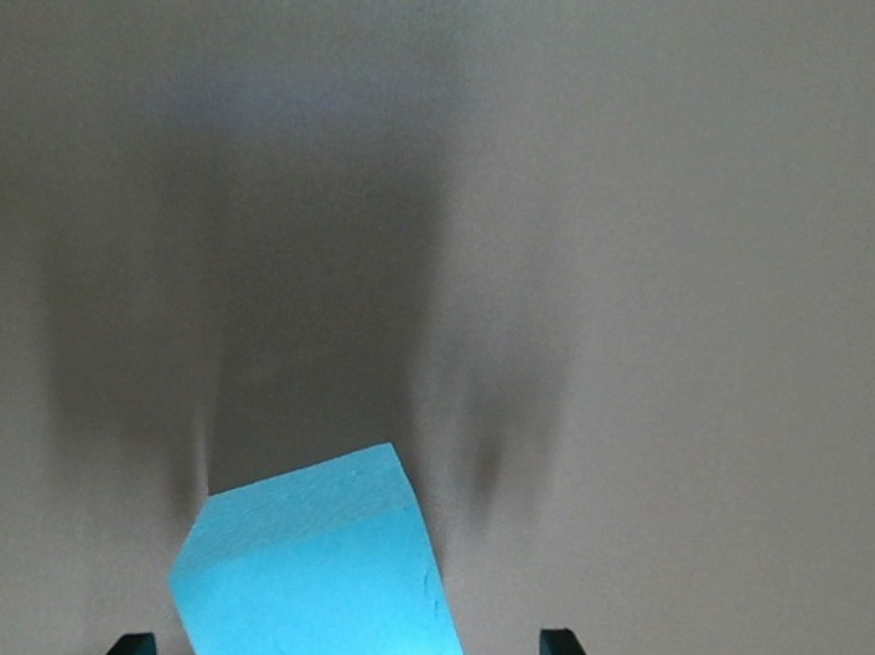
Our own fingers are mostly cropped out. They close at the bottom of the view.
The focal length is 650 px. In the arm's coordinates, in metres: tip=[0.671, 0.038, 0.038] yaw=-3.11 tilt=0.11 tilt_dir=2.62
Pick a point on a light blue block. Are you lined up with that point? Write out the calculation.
Light blue block: pixel (326, 632)
Spot straight below the gripper: (350, 640)
Offset right in the picture ~ -0.006 m
Offset up in the picture ~ 0.010 m
Picture right, in the arm's axes = (cos(yaw), sin(yaw)) = (cos(-3.11), sin(-3.11)) = (-1.000, -0.032)
Picture up, in the arm's axes = (-sin(yaw), cos(yaw)) = (0.032, -1.000)
Move = offset right * picture right + offset up * picture up = -0.006 * (-1.000, -0.032) + 0.010 * (0.032, -1.000) = (0.006, -0.010) m
New position = tip + move = (0.671, 0.038) + (0.006, -0.010) = (0.677, 0.028) m
Distance to move = sqrt(0.006**2 + (-0.010)**2) = 0.012 m
Lined up (within 0.02 m)? 0.012 < 0.02, so yes
